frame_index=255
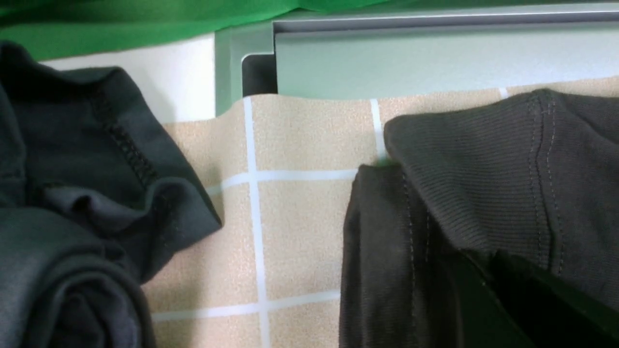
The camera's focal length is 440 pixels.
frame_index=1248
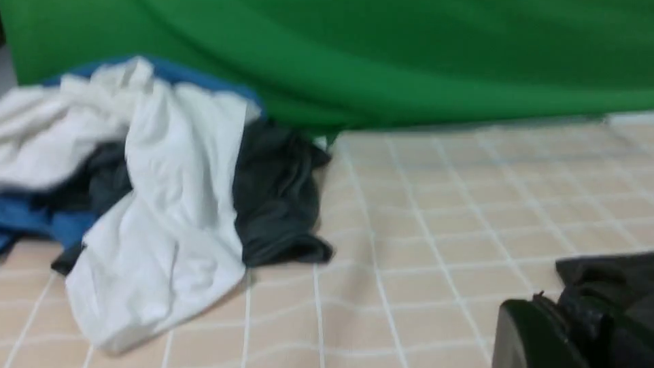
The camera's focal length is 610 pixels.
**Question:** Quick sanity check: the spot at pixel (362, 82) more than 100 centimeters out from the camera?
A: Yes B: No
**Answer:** B

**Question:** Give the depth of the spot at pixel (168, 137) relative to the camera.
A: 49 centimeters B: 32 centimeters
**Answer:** A

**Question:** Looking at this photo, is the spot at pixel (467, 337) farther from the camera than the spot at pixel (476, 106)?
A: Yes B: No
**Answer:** B

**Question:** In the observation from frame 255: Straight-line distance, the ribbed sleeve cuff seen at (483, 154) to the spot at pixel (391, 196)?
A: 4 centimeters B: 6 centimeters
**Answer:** A

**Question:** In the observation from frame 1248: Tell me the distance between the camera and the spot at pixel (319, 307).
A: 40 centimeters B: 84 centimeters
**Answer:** A

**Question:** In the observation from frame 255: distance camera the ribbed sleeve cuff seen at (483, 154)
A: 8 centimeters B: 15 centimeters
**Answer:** B

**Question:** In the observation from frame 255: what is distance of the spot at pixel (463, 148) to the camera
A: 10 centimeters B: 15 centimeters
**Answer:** B

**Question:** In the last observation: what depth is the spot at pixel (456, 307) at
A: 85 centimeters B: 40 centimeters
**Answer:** B

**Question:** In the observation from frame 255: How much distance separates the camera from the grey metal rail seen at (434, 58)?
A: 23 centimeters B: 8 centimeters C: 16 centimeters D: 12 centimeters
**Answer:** C

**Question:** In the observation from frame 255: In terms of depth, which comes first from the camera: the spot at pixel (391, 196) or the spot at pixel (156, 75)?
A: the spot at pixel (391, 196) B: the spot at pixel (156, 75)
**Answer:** A

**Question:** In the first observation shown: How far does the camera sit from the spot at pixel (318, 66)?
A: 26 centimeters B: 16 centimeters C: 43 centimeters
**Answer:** B

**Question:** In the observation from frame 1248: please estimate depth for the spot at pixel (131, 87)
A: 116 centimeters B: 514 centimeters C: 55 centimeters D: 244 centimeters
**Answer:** C

